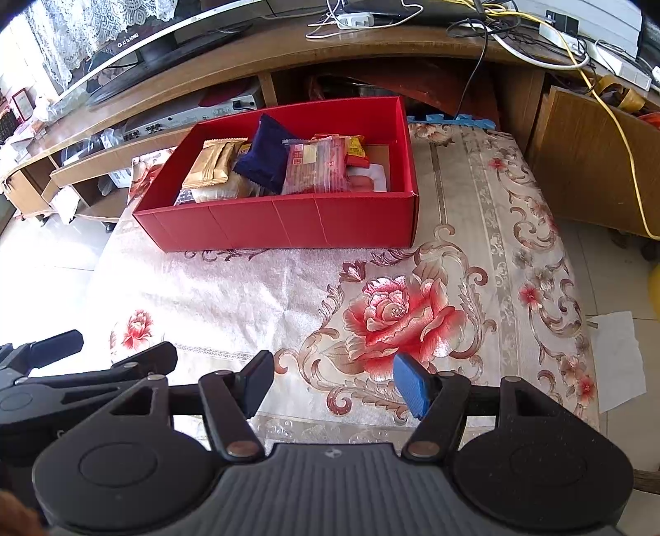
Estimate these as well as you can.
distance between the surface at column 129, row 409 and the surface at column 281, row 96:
0.461 metres
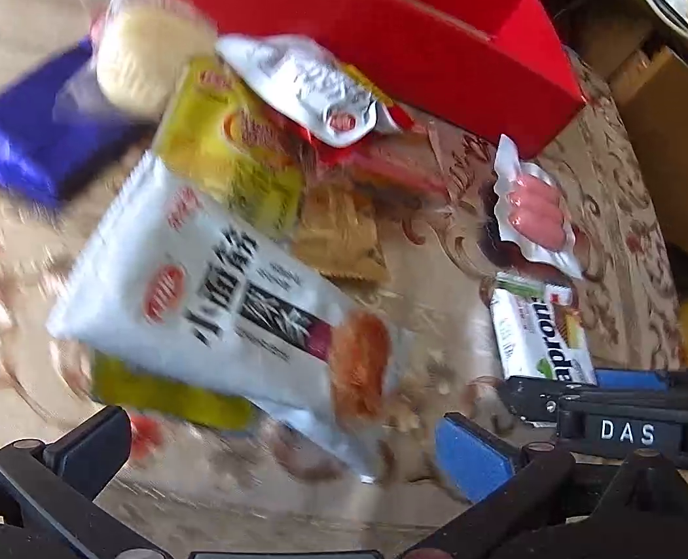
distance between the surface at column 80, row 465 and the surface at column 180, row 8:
0.218 metres
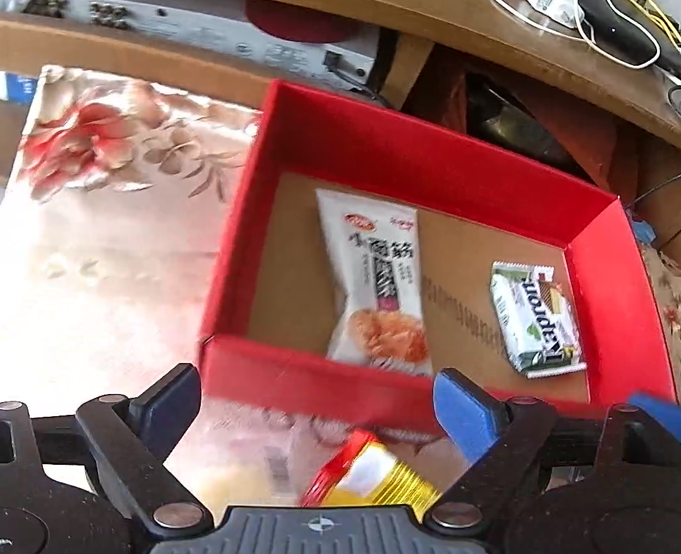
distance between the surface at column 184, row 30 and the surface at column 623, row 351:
0.411 metres
